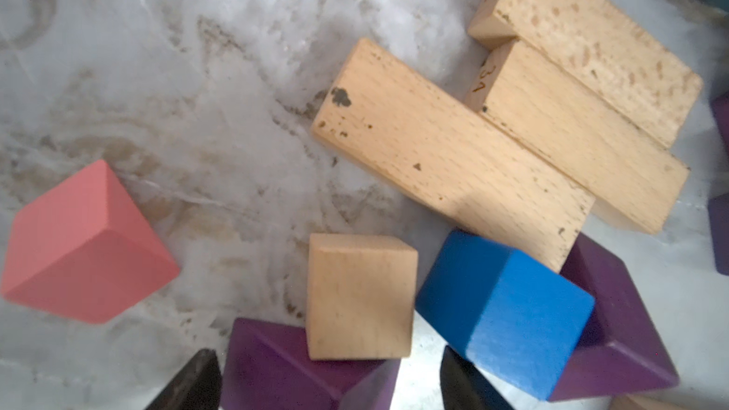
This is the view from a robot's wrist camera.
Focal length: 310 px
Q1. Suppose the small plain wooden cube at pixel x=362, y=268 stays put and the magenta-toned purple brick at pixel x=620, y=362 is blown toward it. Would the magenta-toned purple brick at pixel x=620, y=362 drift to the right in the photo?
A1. no

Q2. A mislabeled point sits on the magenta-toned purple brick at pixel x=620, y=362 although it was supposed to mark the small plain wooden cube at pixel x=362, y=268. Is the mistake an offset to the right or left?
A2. right

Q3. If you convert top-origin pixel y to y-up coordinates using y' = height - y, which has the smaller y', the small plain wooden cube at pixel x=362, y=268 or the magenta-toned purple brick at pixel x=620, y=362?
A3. the magenta-toned purple brick

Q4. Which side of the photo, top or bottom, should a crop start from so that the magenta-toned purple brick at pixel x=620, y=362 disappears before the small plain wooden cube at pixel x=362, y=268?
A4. bottom

